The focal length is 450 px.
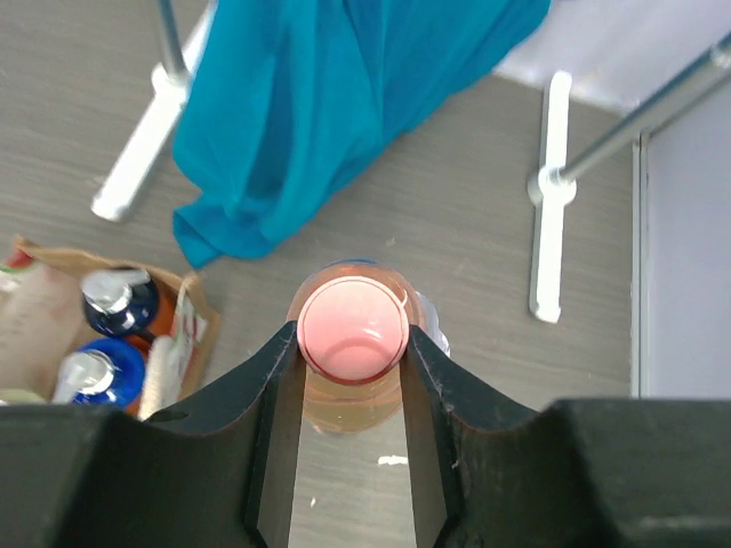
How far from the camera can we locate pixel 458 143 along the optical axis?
60.5 cm

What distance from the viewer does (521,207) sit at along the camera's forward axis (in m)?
0.593

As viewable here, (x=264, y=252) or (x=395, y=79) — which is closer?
(x=395, y=79)

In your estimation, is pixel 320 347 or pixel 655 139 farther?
pixel 655 139

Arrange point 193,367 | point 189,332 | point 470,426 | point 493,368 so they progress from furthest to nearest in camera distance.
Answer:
point 493,368 → point 193,367 → point 189,332 → point 470,426

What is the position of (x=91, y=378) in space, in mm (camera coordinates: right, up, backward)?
(-172, -64, -287)

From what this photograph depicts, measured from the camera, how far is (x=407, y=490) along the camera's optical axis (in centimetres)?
46.6

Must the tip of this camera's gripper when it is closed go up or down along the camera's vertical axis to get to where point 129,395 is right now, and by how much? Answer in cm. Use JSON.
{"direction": "down", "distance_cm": 6.4}

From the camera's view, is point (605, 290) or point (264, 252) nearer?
point (264, 252)

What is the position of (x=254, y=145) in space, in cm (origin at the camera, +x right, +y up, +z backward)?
(-5.8, 7.4, -24.7)

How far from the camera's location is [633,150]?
0.672m

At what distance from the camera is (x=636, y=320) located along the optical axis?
57.7 centimetres

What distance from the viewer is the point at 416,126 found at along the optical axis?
0.557 metres

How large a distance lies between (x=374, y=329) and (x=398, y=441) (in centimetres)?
39.3

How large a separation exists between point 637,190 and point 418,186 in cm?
33.7

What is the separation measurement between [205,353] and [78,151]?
0.914ft

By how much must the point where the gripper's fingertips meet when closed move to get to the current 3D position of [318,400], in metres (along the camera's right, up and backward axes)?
(-0.012, -0.024, -0.007)

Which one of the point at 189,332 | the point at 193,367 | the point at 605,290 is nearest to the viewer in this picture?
the point at 189,332

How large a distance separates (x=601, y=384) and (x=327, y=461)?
0.341 meters

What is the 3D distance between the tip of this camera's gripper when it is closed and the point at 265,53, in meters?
0.136

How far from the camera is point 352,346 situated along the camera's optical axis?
12.1 cm

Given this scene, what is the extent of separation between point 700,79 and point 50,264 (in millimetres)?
562

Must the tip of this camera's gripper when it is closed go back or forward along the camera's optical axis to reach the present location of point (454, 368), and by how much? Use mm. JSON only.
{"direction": "back", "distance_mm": 48}

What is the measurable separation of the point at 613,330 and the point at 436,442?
57.9 cm

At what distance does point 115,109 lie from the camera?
531 millimetres

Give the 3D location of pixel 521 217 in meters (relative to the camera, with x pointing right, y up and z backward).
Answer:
(0.213, 0.081, -0.588)

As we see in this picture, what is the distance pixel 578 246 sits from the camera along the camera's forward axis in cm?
59.2
